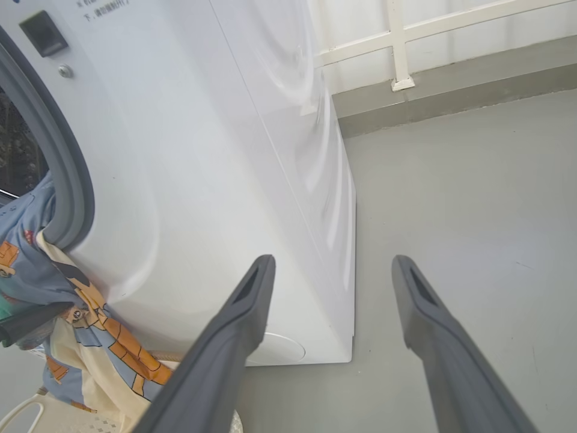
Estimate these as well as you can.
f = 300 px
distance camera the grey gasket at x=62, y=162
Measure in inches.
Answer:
about 9.6 inches
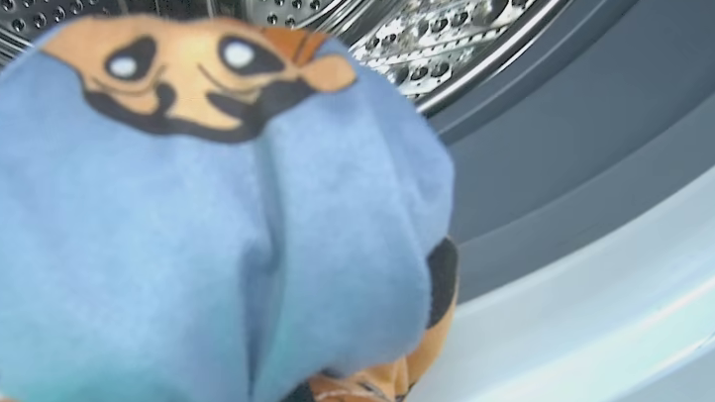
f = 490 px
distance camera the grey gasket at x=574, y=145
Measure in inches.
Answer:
about 6.0 inches
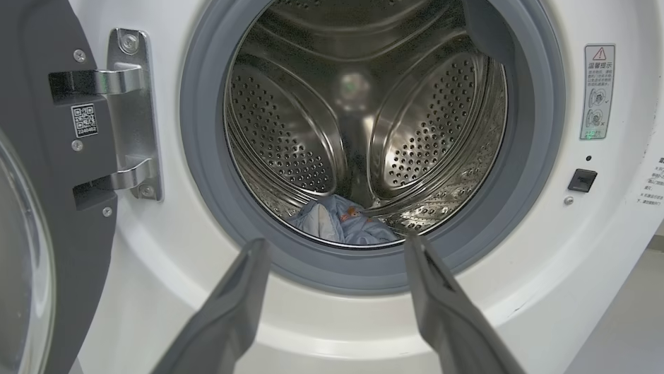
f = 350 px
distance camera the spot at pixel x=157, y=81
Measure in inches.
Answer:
about 10.4 inches
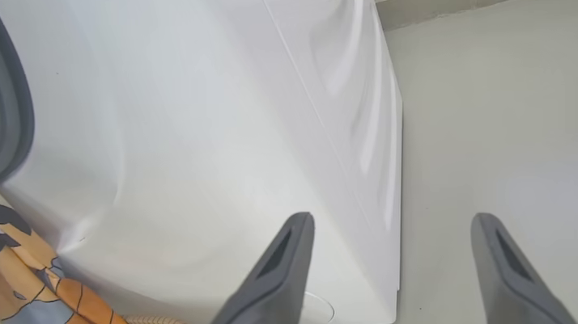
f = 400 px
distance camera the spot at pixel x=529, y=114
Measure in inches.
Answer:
about 20.3 inches
